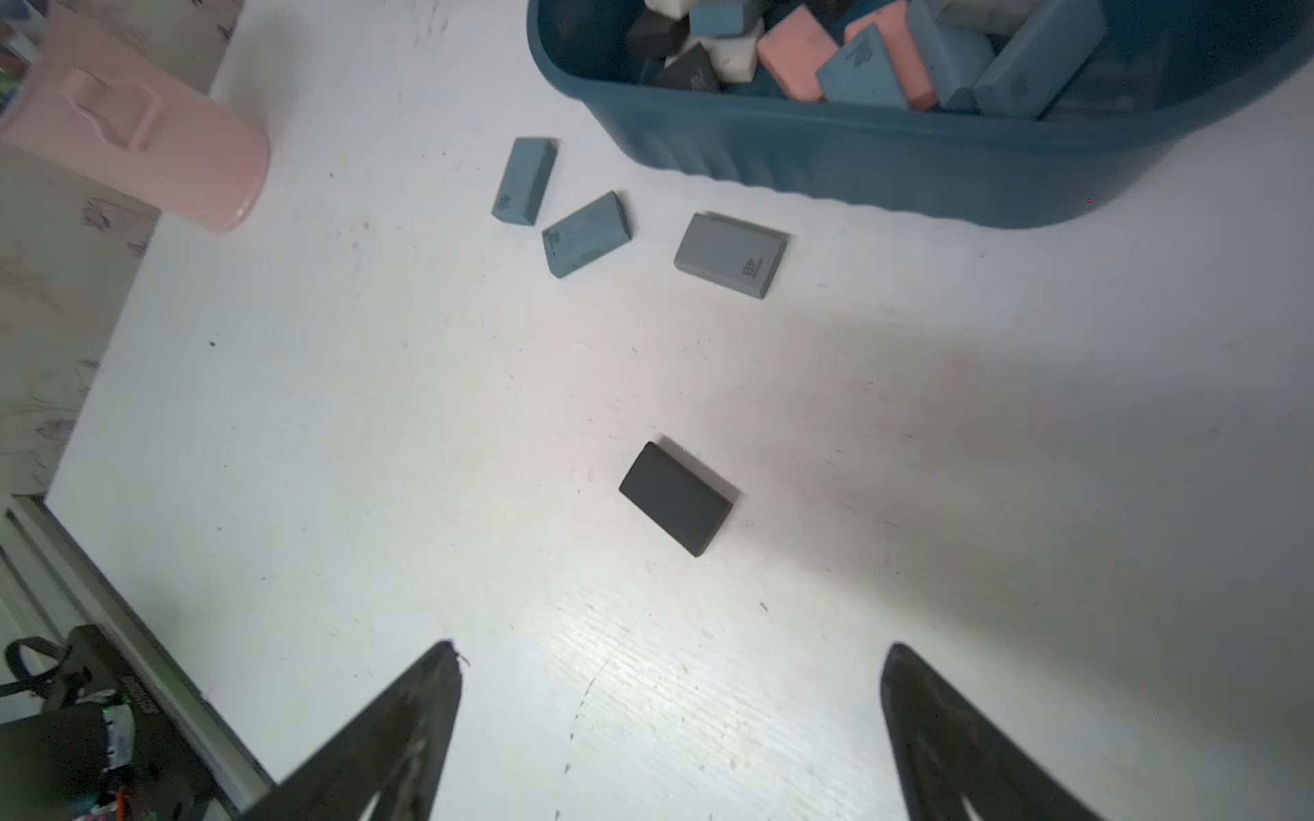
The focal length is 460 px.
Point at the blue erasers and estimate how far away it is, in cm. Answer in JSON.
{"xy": [587, 232], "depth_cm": 23.2}
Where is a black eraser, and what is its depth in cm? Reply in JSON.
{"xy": [675, 498], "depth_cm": 19.4}
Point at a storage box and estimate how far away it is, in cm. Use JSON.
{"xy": [854, 163], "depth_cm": 15.8}
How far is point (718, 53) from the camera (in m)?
0.21
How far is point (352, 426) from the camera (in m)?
0.29
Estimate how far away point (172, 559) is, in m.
0.33
